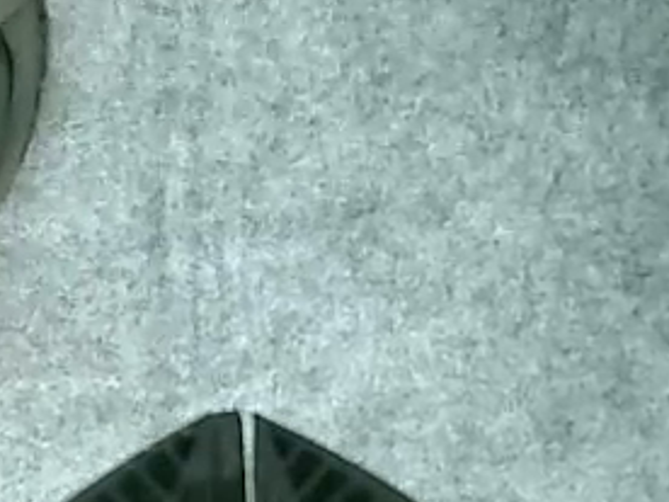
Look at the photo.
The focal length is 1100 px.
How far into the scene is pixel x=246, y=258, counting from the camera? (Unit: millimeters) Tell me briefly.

Looks like 216 mm.

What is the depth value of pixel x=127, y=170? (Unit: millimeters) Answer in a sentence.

Its depth is about 210 mm.

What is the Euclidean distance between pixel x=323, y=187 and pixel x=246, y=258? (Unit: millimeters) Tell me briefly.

Estimated: 21 mm.

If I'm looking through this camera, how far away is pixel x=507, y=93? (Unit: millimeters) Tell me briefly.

About 208 mm from the camera.

